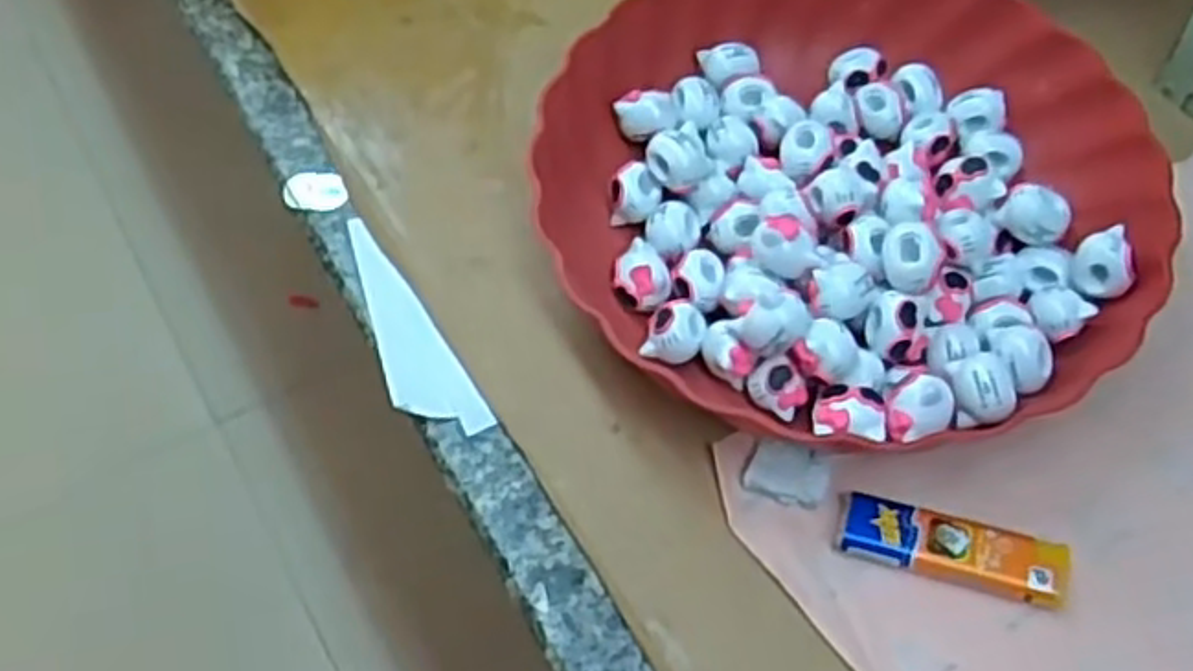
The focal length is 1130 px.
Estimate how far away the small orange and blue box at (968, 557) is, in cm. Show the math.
Opposite edges: (838, 520), (1070, 580)
True span: about 8.4 cm
Span in pixels = sqrt((1070 - 838)^2 + (580 - 520)^2) = 240 px
Depth = focal length * true span / span in pixels = 1130 * 8.4 / 240 = 39.5 cm
